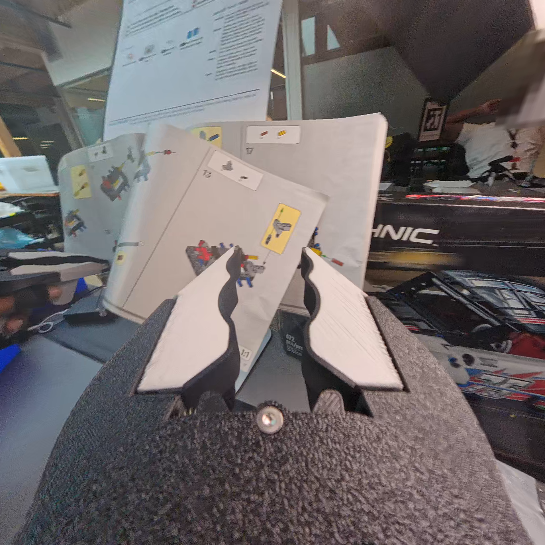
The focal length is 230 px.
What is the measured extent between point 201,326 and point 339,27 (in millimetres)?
3936

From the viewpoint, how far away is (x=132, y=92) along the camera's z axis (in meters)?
0.33

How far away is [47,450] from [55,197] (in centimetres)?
357.9

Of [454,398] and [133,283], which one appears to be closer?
[454,398]

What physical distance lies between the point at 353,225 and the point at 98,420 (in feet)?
0.64

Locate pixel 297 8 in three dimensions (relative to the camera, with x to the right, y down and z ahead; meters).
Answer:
(0.291, -3.032, 2.634)

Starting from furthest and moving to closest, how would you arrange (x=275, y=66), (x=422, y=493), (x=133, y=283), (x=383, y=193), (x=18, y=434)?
1. (x=275, y=66)
2. (x=18, y=434)
3. (x=383, y=193)
4. (x=133, y=283)
5. (x=422, y=493)

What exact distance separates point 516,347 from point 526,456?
132 millimetres

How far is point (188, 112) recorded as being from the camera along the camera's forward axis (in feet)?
0.91

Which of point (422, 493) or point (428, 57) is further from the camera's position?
point (428, 57)

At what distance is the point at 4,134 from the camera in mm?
3786

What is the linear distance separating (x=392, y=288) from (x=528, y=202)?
111 mm

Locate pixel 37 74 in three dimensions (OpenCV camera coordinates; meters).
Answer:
(-4.496, -3.787, 4.393)

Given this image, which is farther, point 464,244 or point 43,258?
point 43,258

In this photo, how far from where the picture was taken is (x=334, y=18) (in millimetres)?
2637

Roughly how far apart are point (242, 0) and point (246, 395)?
48.8cm

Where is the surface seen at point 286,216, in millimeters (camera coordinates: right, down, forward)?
(14, -54, 221)

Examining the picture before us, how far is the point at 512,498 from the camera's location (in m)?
0.21

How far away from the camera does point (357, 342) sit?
75 millimetres

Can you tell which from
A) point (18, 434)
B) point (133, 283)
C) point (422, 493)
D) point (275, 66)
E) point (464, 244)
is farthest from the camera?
point (275, 66)

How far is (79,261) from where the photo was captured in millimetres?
336

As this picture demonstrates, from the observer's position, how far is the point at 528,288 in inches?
6.59

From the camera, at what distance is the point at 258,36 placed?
23.8cm
